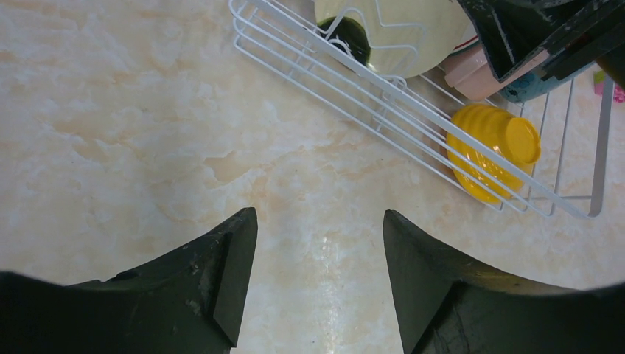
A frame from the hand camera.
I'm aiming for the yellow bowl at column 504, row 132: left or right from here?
The yellow bowl at column 504, row 132? right.
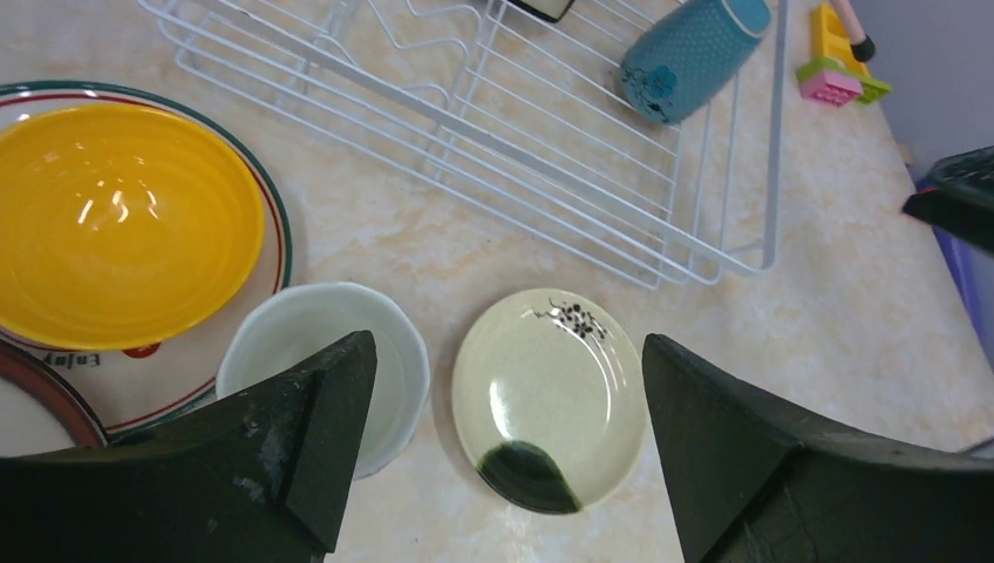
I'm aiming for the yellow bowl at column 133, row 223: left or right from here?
The yellow bowl at column 133, row 223? left.
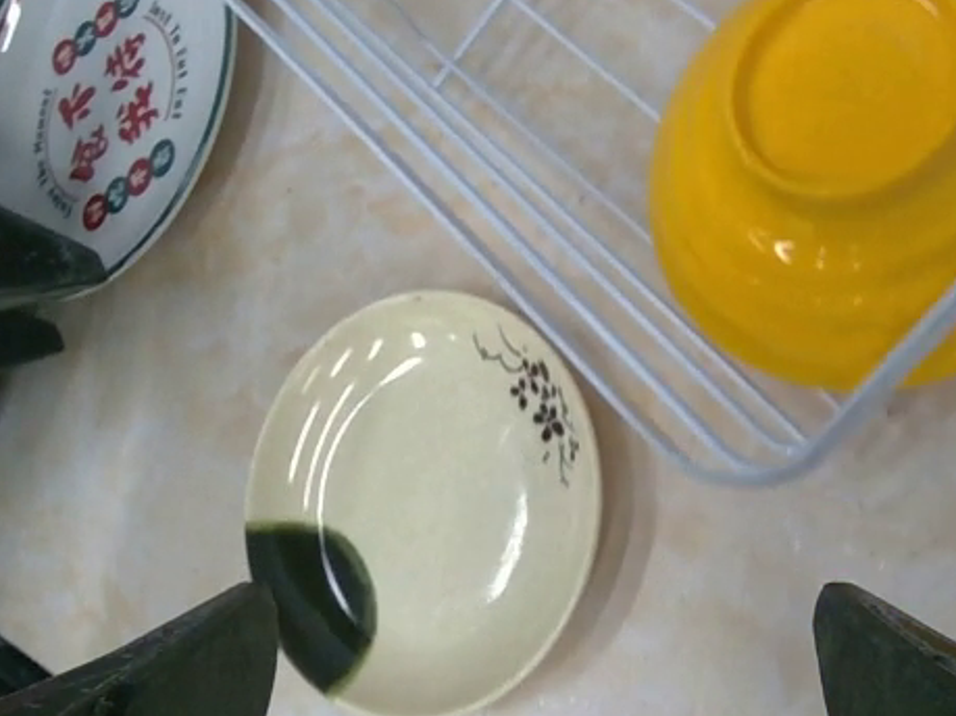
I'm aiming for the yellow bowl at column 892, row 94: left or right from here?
The yellow bowl at column 892, row 94? right.
